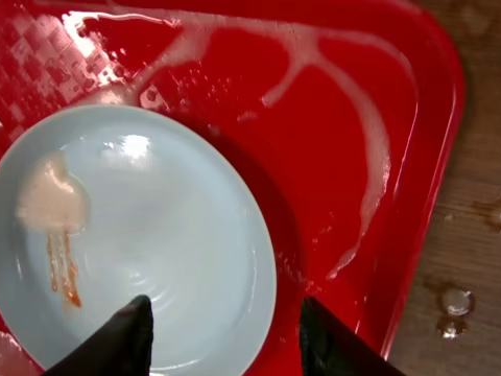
Is it a move to the right to line the TCP up with the red tray seen at column 323, row 100?
yes

How big a vertical shift, in the tool frame, aims the gripper at the red tray seen at column 323, row 100? (Unit: centimeters)
3.9 up

my fingertips and the plate seen at column 171, row 244, less than 30 centimetres apart?
yes

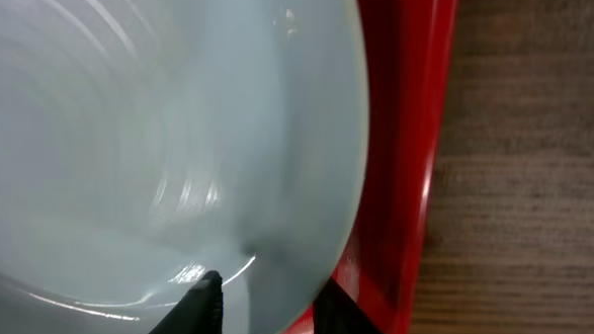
Is it a move to the right to line the TCP up with the red tray seen at column 406, row 10?
yes

How big a vertical shift, in the tool frame, aims the gripper at the red tray seen at column 406, row 10? (Unit: centimeters)
7.2 up

